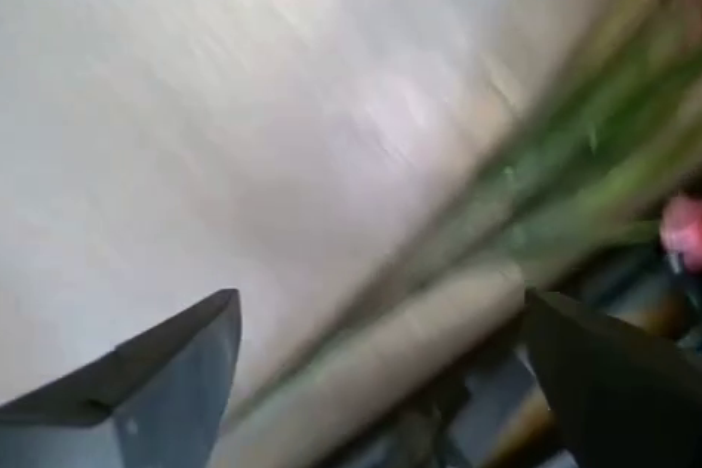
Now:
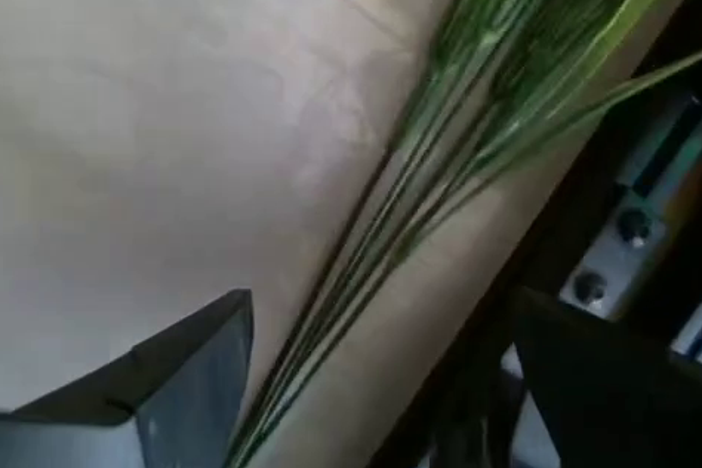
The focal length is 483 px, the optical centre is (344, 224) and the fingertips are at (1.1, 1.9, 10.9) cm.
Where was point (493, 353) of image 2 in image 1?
[463, 374]
